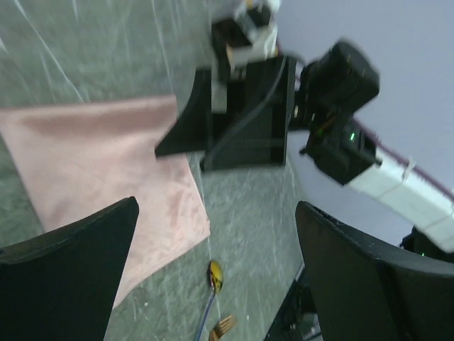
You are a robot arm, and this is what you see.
In image terms, the vertical direction the spoon at (215, 271) must move to reach the pink napkin at (84, 156) is up.
Horizontally, the gripper falls on this side of the pink napkin at (84, 156) in the photo: right
direction to move the spoon at (215, 271) to reach the pink napkin at (84, 156), left or right: left
